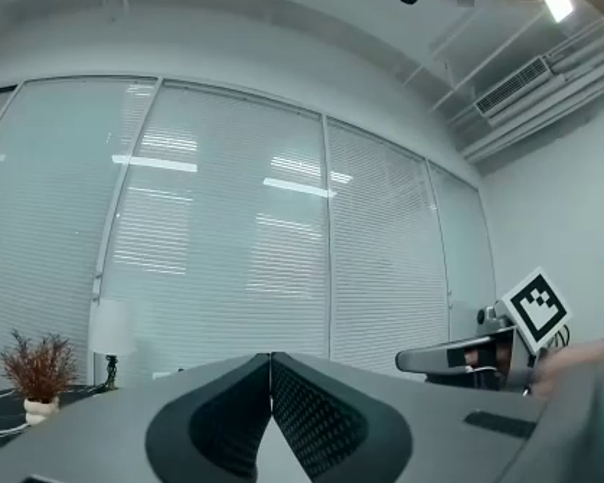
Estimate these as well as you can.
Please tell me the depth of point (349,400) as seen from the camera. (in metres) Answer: 0.06 m.
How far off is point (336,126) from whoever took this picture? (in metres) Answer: 1.48 m.
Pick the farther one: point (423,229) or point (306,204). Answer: Point (423,229).
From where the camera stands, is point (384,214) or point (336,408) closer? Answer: Point (336,408).
